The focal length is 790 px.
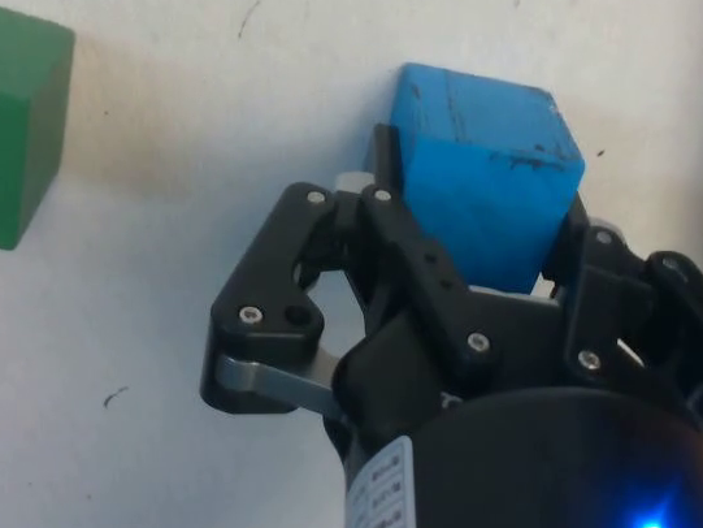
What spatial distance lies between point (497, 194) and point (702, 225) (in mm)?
117

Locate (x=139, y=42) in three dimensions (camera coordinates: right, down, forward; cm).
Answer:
(-6.4, -6.7, 24.5)

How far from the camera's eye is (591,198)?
0.923ft

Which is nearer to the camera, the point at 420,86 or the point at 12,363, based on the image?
the point at 420,86

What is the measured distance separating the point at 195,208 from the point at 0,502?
0.192 meters

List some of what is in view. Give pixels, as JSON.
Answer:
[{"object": "small white label", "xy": [386, 515]}]

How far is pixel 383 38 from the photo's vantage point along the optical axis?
0.806ft

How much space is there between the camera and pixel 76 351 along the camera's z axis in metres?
0.318

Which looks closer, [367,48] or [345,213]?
[345,213]

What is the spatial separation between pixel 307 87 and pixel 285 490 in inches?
8.00

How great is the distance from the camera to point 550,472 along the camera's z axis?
109 mm

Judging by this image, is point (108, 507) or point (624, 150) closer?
point (624, 150)

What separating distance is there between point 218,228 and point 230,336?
138 millimetres

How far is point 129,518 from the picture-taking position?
382mm

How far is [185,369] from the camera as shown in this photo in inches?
12.82

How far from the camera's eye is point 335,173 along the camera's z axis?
27.3 centimetres

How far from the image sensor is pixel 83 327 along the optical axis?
311mm

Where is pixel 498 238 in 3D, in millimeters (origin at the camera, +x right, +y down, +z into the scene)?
(42, -7, 224)
